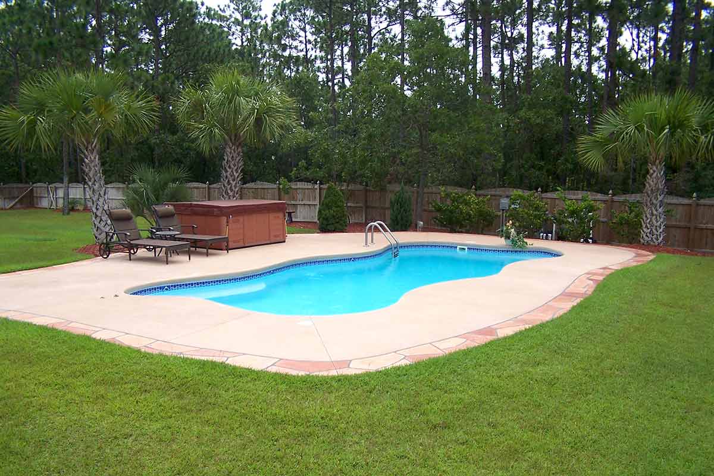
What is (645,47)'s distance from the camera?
2573 cm

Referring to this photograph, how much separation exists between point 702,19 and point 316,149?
11843 mm

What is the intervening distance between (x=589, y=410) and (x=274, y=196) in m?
17.6

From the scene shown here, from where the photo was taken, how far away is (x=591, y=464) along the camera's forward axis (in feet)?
9.91

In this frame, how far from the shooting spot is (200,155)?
25.9 m

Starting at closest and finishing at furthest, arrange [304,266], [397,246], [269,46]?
[304,266] → [397,246] → [269,46]

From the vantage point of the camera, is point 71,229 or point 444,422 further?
point 71,229

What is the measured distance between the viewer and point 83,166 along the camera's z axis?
1147 cm

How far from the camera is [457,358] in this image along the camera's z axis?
4664mm

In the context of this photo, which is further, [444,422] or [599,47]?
[599,47]

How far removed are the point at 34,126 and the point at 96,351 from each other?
8521mm

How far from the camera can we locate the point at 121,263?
33.1ft

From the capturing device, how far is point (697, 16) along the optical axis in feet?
49.4

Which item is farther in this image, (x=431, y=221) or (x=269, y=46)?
(x=269, y=46)

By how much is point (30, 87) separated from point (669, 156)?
14553 mm

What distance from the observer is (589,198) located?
14.6 meters

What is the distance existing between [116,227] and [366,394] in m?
8.71

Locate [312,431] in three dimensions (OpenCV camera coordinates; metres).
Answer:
(-0.28, 1.21, 3.37)

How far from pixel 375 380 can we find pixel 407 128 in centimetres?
1329

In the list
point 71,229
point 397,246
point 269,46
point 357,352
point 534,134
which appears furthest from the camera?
point 269,46

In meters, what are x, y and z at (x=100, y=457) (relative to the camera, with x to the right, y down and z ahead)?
(-1.47, 1.25, 3.06)

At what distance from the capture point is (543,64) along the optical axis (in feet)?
78.4

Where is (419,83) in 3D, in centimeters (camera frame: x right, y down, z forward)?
(184, -453, 1567)
